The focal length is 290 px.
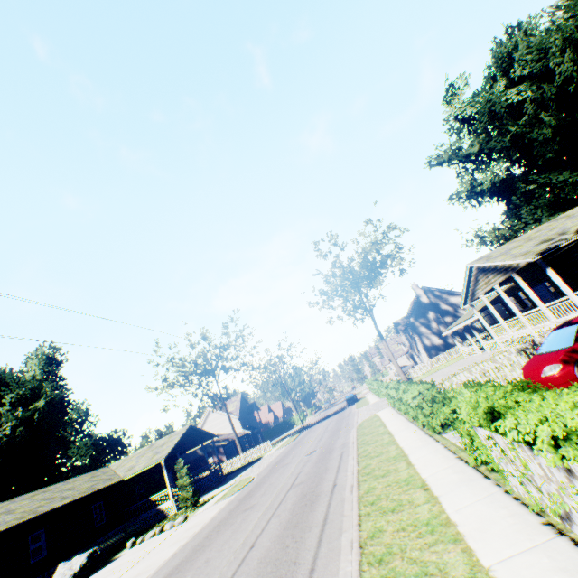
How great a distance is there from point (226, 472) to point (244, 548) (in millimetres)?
34841

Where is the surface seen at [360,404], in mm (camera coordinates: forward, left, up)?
(39031, -9697, -15552)

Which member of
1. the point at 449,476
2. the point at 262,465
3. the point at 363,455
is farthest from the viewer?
the point at 262,465

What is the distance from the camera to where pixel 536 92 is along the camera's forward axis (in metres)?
39.3

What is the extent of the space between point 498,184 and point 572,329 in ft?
168

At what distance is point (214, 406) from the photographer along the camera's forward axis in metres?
44.9

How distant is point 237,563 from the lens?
28.1 ft

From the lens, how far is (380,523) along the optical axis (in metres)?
6.57

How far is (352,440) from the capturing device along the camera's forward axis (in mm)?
18250

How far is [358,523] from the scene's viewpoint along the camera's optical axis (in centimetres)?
709

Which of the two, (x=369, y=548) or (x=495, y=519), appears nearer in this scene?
(x=495, y=519)

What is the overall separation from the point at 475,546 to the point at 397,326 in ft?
167

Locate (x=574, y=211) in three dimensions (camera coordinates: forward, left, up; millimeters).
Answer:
(19953, -19735, 5331)

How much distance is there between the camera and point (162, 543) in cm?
1616

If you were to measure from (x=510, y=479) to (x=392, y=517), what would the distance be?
277cm

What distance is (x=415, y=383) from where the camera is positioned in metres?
13.7

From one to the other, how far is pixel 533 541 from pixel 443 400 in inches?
112

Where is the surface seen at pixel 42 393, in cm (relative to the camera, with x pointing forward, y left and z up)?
(3816, 3249, -1377)

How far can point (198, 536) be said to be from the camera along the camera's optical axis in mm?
13617

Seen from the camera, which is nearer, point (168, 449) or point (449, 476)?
point (449, 476)

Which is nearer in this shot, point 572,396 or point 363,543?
point 572,396

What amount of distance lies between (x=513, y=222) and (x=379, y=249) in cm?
2781

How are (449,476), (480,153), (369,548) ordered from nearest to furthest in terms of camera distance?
(369,548) → (449,476) → (480,153)
